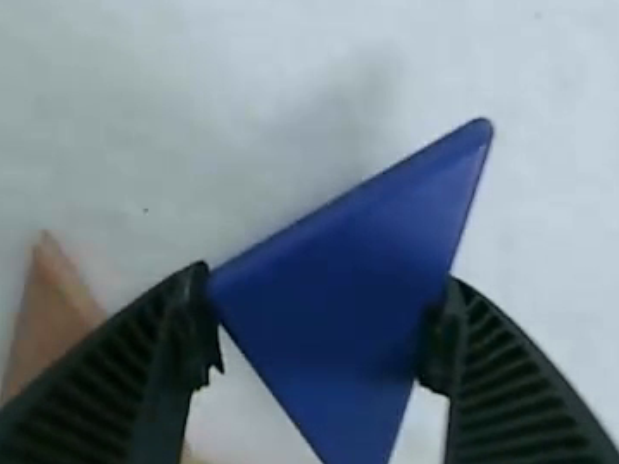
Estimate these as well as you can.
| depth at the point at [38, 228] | 12.4 cm |
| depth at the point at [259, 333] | 11.8 cm |
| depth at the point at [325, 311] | 11.8 cm |
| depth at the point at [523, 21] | 11.5 cm |
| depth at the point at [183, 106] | 11.7 cm |
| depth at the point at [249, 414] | 14.0 cm |
